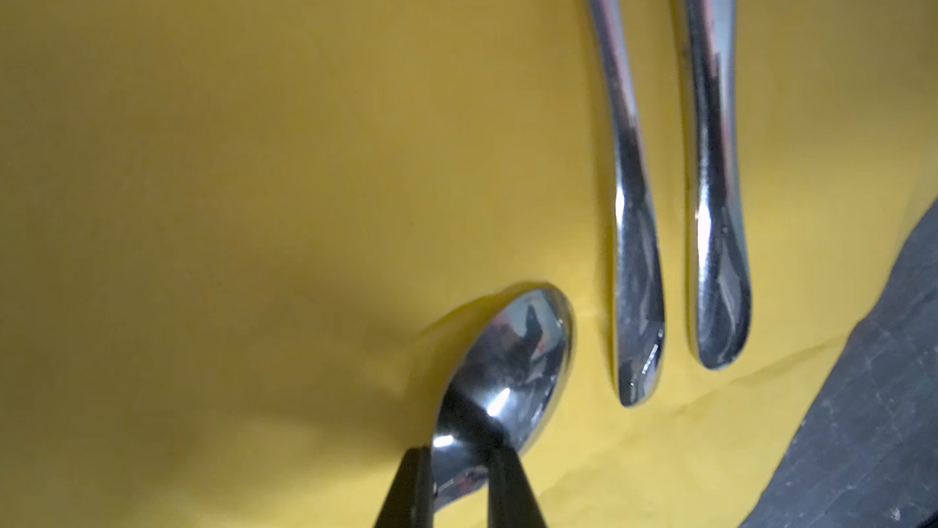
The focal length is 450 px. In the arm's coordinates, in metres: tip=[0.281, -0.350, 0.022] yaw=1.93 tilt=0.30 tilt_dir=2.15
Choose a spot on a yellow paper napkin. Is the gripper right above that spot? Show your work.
Yellow paper napkin: pixel (280, 138)
Spot straight below the gripper: (447, 454)
Error right in the image ≈ -0.025 m
Error up in the image ≈ 0.067 m
Image right, in the arm's axes = (cos(yaw), sin(yaw)) = (cos(1.93), sin(1.93)) = (-0.352, 0.936)
Image up, in the arm's axes = (-sin(yaw), cos(yaw)) = (-0.936, -0.352)
Move = error right × image right + error up × image up = -0.025 × (-0.352, 0.936) + 0.067 × (-0.936, -0.352) = (-0.054, -0.047) m
Goal = tip + move = (0.281, -0.350) + (-0.054, -0.047) = (0.227, -0.397) m
Distance to move = √((-0.054)² + (-0.047)²) = 0.072 m
Lined up (within 0.02 m)? 0.072 ≥ 0.02, so no
